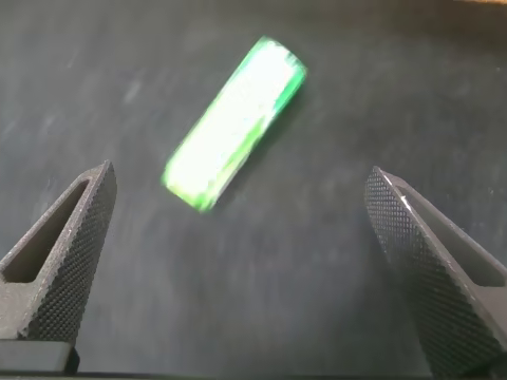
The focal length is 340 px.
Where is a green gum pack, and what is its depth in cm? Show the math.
Position in the image: (208, 158)
Opposite edges: (180, 196), (286, 50)
Span in pixels = √((286 - 180)² + (196 - 50)²) = 180 px
Physical span ≈ 8.9 cm
Depth = focal length × physical span / span in pixels = 340 × 8.9 / 180 = 16.8 cm
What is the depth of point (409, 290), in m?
0.10
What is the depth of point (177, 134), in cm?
18.7
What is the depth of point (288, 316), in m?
0.19
